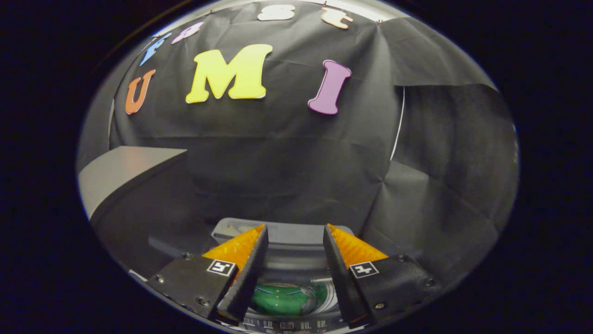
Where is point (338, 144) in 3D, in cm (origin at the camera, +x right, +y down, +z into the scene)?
(18.5, -13.4, 70.1)

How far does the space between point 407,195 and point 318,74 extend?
0.701 m

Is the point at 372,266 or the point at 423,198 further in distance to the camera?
the point at 423,198

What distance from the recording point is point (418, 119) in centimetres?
45.4

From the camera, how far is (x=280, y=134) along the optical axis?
2.063 ft

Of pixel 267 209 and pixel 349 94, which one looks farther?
pixel 267 209

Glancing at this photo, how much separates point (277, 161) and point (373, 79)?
0.657 meters

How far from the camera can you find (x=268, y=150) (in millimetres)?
657

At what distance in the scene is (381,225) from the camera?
23.88 inches

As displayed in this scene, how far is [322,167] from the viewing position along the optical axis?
750 millimetres

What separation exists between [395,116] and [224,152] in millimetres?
807

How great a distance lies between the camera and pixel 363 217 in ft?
2.319

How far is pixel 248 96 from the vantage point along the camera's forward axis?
1.630ft

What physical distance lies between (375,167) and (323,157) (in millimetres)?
258

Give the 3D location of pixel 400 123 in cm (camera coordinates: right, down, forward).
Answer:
(47.0, -24.5, 55.5)

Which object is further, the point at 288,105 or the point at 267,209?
the point at 267,209

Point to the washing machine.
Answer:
(287, 234)

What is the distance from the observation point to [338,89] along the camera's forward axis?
557 millimetres
